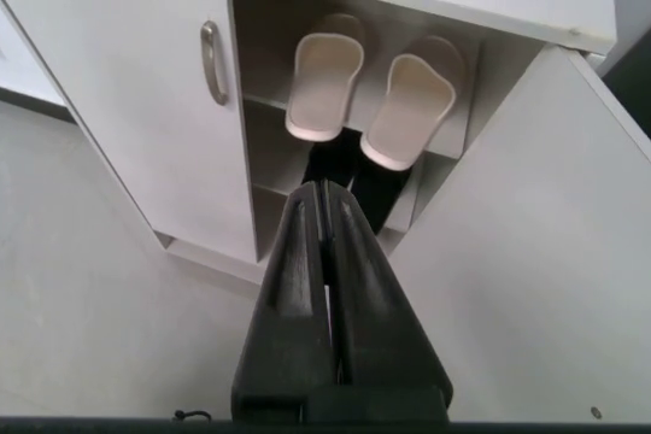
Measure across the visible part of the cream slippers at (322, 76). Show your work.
Physical span ~ 8.5 cm
Edge pixels: (295, 72), (354, 82)
Span in the image = sqrt((354 - 295)**2 + (82 - 72)**2) = 60 px
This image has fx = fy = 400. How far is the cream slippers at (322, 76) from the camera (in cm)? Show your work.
Depth = focal length * physical span / span in the image = 400 * 8.5 / 60 = 56.7 cm
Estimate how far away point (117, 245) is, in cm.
114.2
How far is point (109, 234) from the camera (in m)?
1.153
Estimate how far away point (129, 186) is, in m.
0.803
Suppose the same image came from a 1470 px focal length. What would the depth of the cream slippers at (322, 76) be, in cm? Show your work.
Depth = focal length * physical span / span in the image = 1470 * 8.5 / 60 = 208.2 cm
